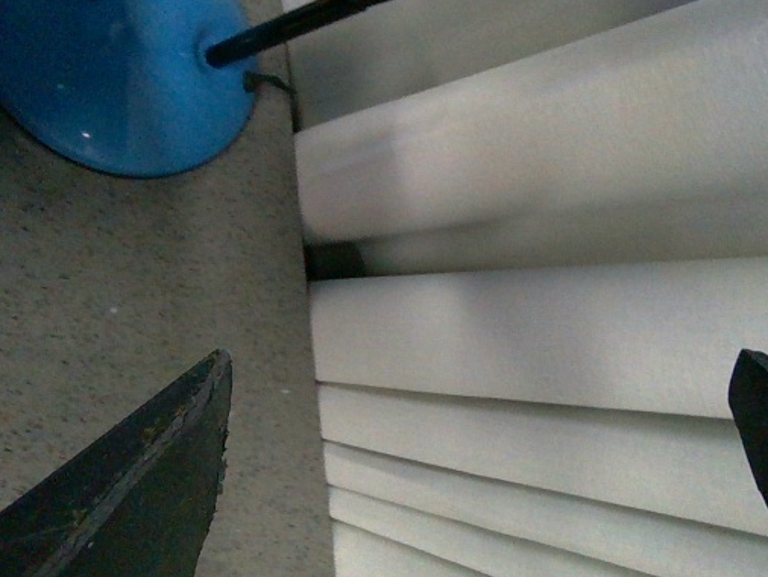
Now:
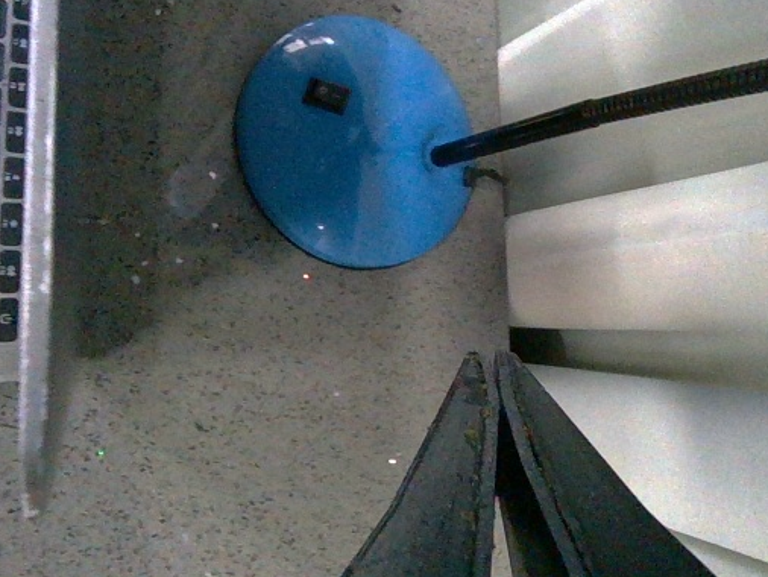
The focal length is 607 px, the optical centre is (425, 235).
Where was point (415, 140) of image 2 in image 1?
[186, 38]
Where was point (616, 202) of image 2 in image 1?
[396, 103]
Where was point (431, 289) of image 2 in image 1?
[217, 200]
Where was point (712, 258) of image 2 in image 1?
[477, 143]
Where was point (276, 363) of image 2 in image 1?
[36, 279]
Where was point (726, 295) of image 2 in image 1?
[490, 176]
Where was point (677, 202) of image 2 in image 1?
[448, 96]
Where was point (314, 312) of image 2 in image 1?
[80, 223]
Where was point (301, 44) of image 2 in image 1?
out of view
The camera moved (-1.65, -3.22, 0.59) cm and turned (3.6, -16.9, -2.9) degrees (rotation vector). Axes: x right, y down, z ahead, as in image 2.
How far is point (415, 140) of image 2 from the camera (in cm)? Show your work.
In image 1: (186, 38)
Lens distortion: small
Without the rotation = (186, 38) rotated by (-3.6, 16.9, 2.9) degrees = (387, 84)
Shift in y = 84 - 140 = -56 px
Pixels from centre = 84 - 235 = -151 px
Depth = (focal length * move down - pixels from centre * move ahead) / shift = (607 * (-3.22) - (-151) * 0.59) / (-56) = (-1954.54 - (-89.09)) / (-56) = -1865.45 / (-56) = 33.3 cm
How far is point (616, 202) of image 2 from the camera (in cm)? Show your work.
In image 1: (396, 103)
Lens distortion: small
Without the rotation = (396, 103) rotated by (-3.6, 16.9, 2.9) degrees = (583, 143)
Shift in y = 143 - 202 = -59 px
Pixels from centre = 143 - 235 = -92 px
Depth = (focal length * move down - pixels from centre * move ahead) / shift = (607 * (-3.22) - (-92) * 0.59) / (-59) = (-1954.54 - (-54.28)) / (-59) = -1900.26 / (-59) = 32.2 cm
